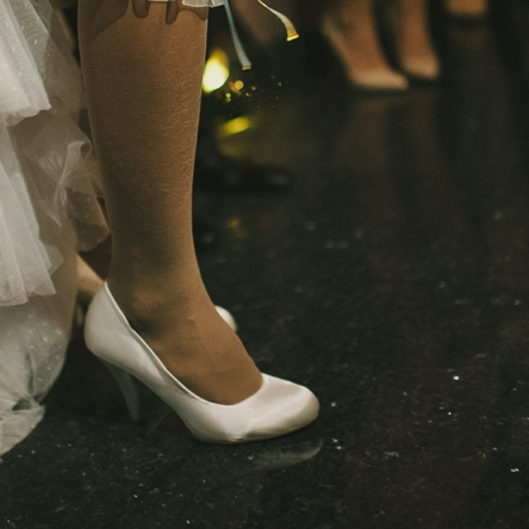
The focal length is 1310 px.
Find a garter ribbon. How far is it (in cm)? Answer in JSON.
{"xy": [226, 5], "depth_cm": 125.5}
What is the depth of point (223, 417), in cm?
128.8
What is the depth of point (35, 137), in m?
1.348
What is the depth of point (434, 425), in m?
1.282
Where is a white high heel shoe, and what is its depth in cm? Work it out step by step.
Location: (187, 405)
Opposite edges: (85, 336), (292, 431)
Span in pixels = √((292 - 85)² + (431 - 336)²) = 228 px
Real span ≈ 22.7 cm
Distance = focal length · real span / span in pixels = 1310 · 22.7 / 228 = 130.4 cm
